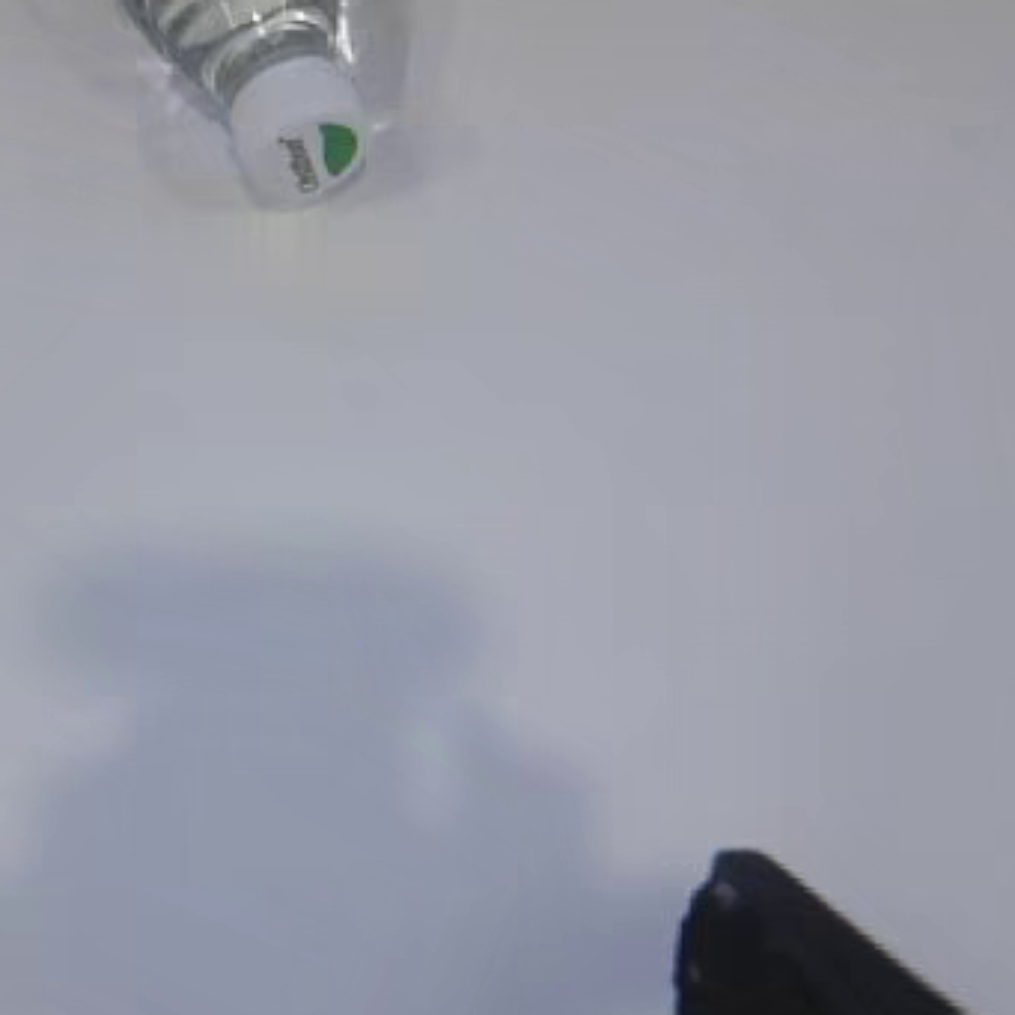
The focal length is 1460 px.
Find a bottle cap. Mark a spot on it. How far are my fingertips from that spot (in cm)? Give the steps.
Where the fingertips would meet: pixel (318, 900), depth ≈ 12.1 cm
Bottle cap: pixel (299, 120), depth ≈ 34.4 cm
Forward = object depth − fingertip depth = 34.4 − 12.1 = 22.3 cm
Right of the fingertips ≈ -0.7 cm
Down from the fingertips ≈ -13.7 cm
Straight-line distance = √(forward² + right² + down²) = √(22.3² + (-0.7)² + (-13.7)²) = 26.2 cm
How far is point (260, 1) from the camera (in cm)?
35.2
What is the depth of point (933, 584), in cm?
32.9
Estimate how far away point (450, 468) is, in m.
0.351
